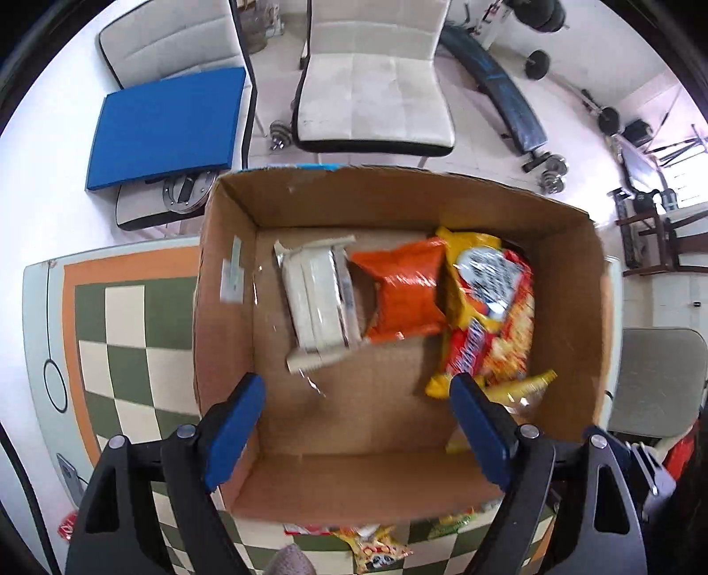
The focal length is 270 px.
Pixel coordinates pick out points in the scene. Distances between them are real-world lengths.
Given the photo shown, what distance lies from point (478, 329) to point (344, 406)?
0.141 metres

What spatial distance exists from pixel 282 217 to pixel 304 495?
22.8 cm

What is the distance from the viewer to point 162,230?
0.656 metres

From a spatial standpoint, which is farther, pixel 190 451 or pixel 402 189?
pixel 402 189

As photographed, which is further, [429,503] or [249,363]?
[249,363]

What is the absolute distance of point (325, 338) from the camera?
0.695 feet

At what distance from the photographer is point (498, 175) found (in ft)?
3.310

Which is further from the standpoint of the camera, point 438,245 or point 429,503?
point 438,245

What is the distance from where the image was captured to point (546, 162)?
3.284ft

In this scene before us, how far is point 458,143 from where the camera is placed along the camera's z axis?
98.8 cm

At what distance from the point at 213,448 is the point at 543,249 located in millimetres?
328

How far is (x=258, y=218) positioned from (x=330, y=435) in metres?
0.211

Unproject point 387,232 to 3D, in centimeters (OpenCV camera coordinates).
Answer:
(3.1, -6.4, 24.8)

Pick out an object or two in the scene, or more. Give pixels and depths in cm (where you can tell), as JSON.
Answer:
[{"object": "blue cushion", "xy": [167, 124], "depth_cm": 39.6}, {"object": "grey chair", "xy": [650, 381]}, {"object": "dark padded weight bench", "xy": [500, 93], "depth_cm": 86.1}]

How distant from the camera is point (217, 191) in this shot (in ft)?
0.476

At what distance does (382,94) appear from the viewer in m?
0.556

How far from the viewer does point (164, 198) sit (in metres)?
0.495

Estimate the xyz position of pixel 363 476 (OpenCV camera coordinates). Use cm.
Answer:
(0.8, 15.5, 20.5)
